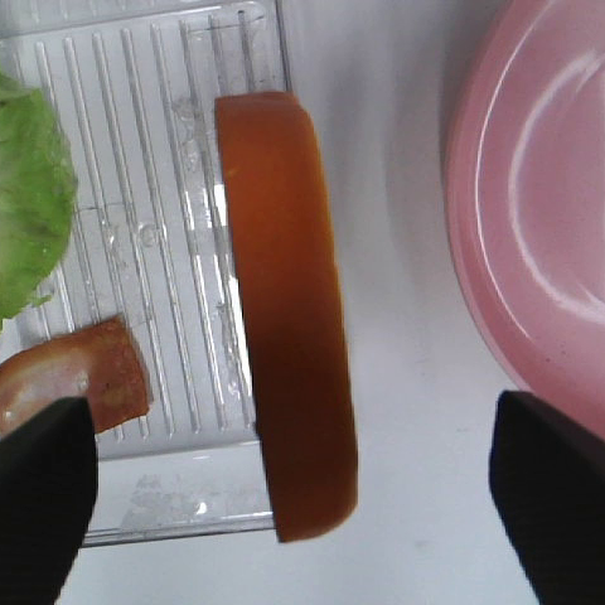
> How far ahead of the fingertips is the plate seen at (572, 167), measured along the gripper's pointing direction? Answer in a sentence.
The forward distance from the fingertips along the gripper's axis to the plate seen at (572, 167) is 12.6 centimetres.
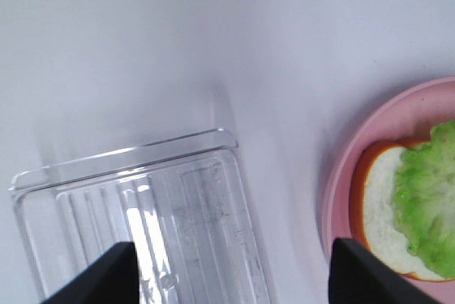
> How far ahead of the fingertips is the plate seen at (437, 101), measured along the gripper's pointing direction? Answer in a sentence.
The forward distance from the fingertips along the gripper's axis to the plate seen at (437, 101) is 18.9 centimetres.
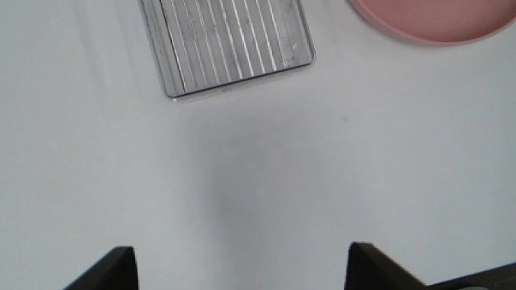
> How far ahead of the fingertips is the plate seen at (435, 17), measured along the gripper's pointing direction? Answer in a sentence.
The forward distance from the fingertips along the gripper's axis to the plate seen at (435, 17) is 33.2 centimetres.
